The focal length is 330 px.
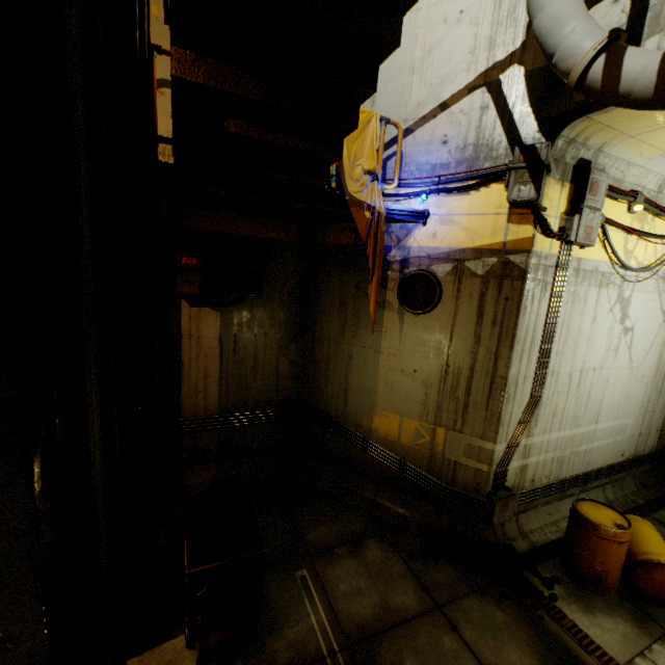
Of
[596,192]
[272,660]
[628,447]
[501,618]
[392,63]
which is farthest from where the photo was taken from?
[628,447]

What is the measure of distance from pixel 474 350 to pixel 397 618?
4.22 m

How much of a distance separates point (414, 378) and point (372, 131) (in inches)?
173

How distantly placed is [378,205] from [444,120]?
190cm

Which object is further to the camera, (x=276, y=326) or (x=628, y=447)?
(x=628, y=447)

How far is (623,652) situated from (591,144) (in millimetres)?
7296

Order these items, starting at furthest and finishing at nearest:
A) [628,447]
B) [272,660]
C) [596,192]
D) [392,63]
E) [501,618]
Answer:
[628,447]
[392,63]
[596,192]
[501,618]
[272,660]

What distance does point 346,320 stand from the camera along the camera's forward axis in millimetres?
7062

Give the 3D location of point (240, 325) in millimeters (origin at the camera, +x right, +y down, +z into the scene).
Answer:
(-1948, -143, 7043)

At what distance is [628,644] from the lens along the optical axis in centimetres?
466

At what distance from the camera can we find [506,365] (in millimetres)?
5594

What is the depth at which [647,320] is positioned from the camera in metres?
7.10

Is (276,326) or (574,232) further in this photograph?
(276,326)

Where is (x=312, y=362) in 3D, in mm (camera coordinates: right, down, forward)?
(-466, 681, 7648)

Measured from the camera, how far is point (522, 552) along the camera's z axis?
20.1 ft

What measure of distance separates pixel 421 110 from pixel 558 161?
240 cm

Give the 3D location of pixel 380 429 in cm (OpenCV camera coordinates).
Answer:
(101, 203, 695)

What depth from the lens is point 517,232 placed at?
5.29 meters

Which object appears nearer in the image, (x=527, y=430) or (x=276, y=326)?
(x=527, y=430)

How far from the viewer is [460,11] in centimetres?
534

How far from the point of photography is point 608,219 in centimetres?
563

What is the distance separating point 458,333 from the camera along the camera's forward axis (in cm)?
593

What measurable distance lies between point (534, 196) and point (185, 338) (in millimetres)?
6486
